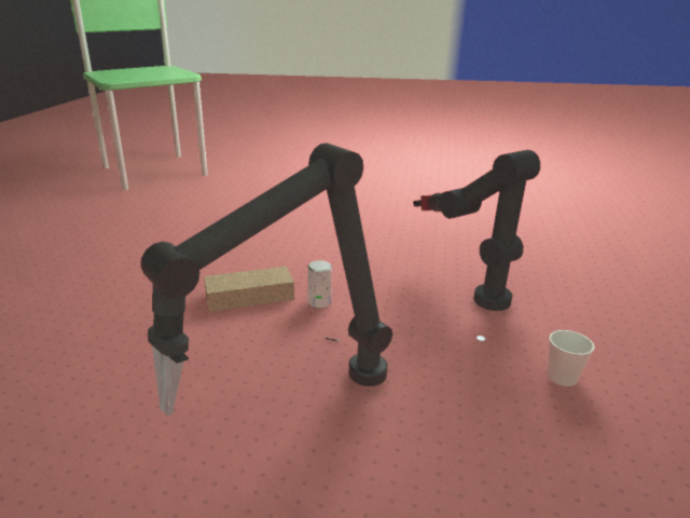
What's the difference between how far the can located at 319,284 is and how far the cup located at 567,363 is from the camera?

0.25 m

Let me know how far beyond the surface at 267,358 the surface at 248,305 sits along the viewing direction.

0.21 m

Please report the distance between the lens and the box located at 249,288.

1.46 m

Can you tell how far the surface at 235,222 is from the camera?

0.84 m

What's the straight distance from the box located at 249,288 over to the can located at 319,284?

0.20 m

